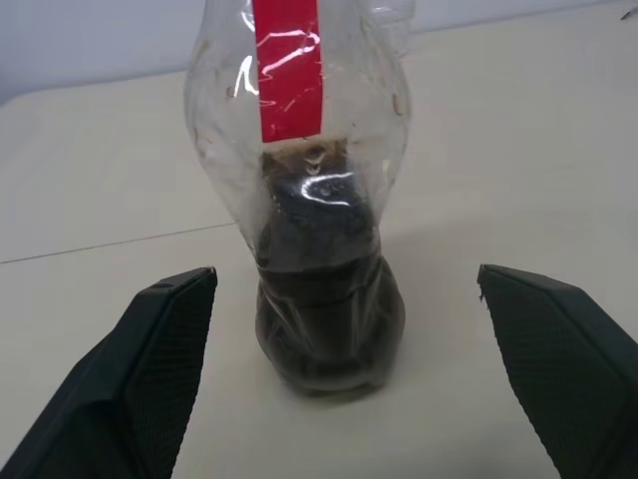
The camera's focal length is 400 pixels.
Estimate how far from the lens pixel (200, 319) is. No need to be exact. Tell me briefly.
The scene depth at pixel (200, 319) is 3 inches.
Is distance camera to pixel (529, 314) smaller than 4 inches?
Yes.
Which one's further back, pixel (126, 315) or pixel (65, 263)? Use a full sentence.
Of pixel (126, 315) and pixel (65, 263), the more remote from the camera is pixel (65, 263).
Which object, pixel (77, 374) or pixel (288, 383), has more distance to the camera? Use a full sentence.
Checking pixel (77, 374) against pixel (288, 383), the farther from the camera turns out to be pixel (288, 383).
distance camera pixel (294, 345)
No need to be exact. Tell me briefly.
The scene depth at pixel (294, 345) is 5 inches.
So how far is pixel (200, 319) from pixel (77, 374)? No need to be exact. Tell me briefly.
The Euclidean distance from pixel (200, 319) to pixel (77, 374) measures 1 inch.
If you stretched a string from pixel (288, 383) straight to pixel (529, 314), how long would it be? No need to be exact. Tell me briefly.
The distance of pixel (288, 383) from pixel (529, 314) is about 3 inches.
